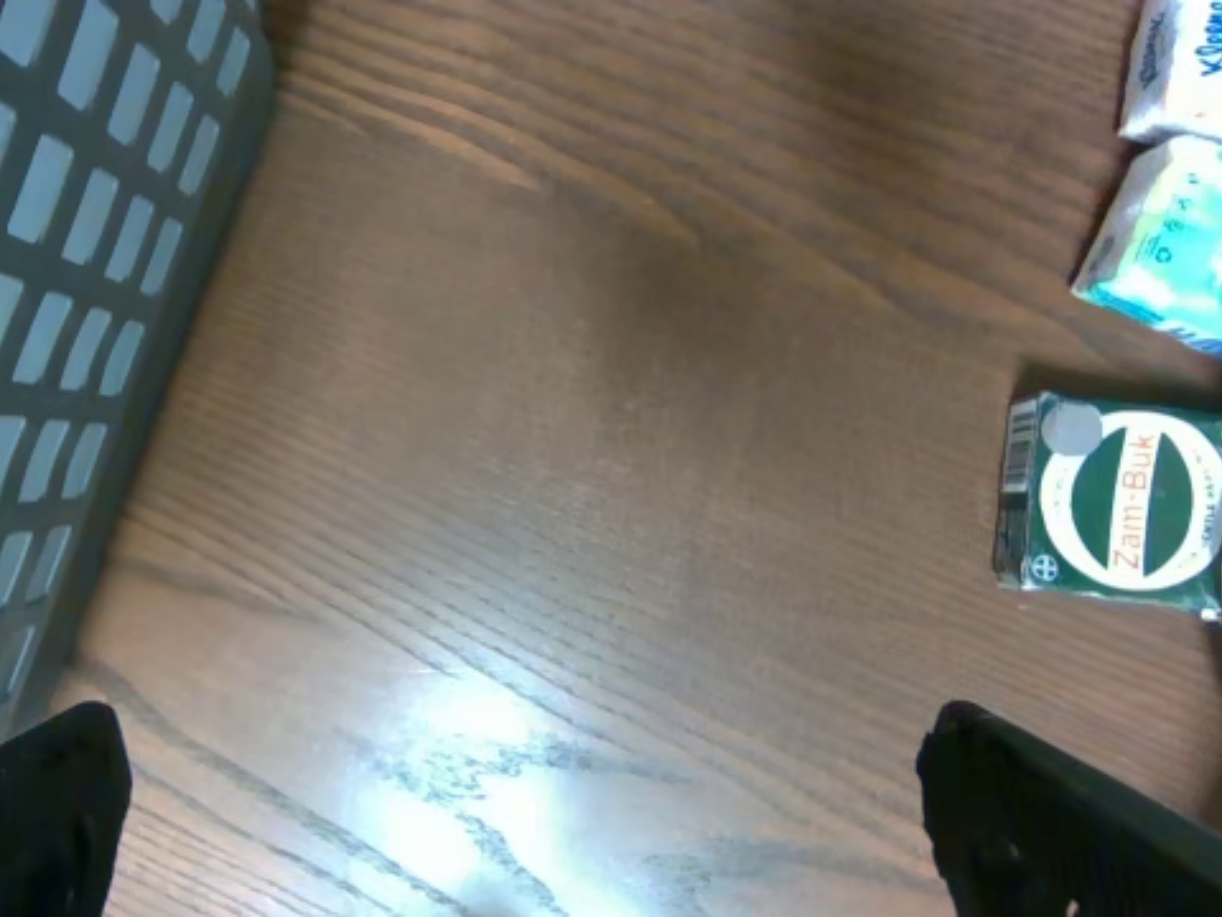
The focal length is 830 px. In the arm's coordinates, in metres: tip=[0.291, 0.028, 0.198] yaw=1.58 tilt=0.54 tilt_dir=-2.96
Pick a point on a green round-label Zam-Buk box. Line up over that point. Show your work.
Green round-label Zam-Buk box: at (1123, 472)
Going straight down, the gripper lands at: (571, 598)
Error right in the picture ≈ 0.174 m
Error up in the picture ≈ 0.044 m
Picture right, in the arm's axes = (cos(yaw), sin(yaw)) = (cos(1.58), sin(1.58)) = (-0.009, 1.000)
Picture up, in the arm's axes = (-sin(yaw), cos(yaw)) = (-1.000, -0.009)
Move = error right · picture right + error up · picture up = 0.174 · (-0.009, 1.000) + 0.044 · (-1.000, -0.009) = (-0.046, 0.174) m
Goal = tip + move = (0.291, 0.028) + (-0.046, 0.174) = (0.245, 0.202) m
Distance to move = √((-0.046)² + 0.174²) = 0.180 m
Lined up already (within 0.02 m)? 0.180 ≥ 0.02, so no
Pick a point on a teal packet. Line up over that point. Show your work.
Teal packet: at (1213, 220)
Going straight down, the gripper lands at: (571, 598)
Error right in the picture ≈ 0.199 m
Error up in the picture ≈ 0.122 m
Picture right, in the arm's axes = (cos(yaw), sin(yaw)) = (cos(1.58), sin(1.58)) = (-0.009, 1.000)
Picture up, in the arm's axes = (-sin(yaw), cos(yaw)) = (-1.000, -0.009)
Move = error right · picture right + error up · picture up = 0.199 · (-0.009, 1.000) + 0.122 · (-1.000, -0.009) = (-0.124, 0.198) m
Goal = tip + move = (0.291, 0.028) + (-0.124, 0.198) = (0.167, 0.226) m
Distance to move = √((-0.124)² + 0.198²) = 0.234 m
Lined up already (within 0.02 m)? 0.234 ≥ 0.02, so no
